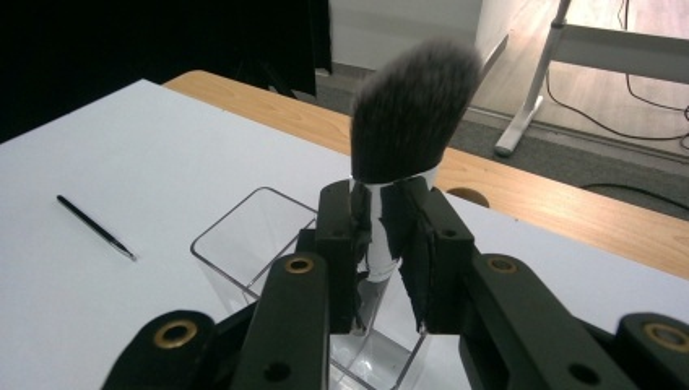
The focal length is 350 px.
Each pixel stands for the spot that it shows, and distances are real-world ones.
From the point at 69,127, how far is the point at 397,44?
1466 millimetres

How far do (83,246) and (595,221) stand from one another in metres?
0.49

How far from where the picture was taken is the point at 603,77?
1.83 m

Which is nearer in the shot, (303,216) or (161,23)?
(303,216)

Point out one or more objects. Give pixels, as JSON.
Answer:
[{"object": "makeup brush", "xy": [407, 114]}]

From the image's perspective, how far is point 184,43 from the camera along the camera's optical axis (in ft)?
4.05

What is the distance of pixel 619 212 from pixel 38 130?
0.71 m

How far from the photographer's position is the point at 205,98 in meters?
0.57

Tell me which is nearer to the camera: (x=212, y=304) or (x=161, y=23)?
(x=212, y=304)

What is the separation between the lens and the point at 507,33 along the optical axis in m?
2.01

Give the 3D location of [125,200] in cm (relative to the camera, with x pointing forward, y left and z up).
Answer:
(36.8, 22.8, -0.5)

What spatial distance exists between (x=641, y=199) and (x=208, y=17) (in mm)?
1678

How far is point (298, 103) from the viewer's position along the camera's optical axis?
0.54 m

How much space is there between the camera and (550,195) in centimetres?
37.2

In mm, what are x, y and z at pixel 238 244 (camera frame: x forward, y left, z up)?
(221, 66, -31)

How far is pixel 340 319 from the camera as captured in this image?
83 millimetres

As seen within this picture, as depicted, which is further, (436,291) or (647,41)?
(647,41)

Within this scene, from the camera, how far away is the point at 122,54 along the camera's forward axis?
1076 mm
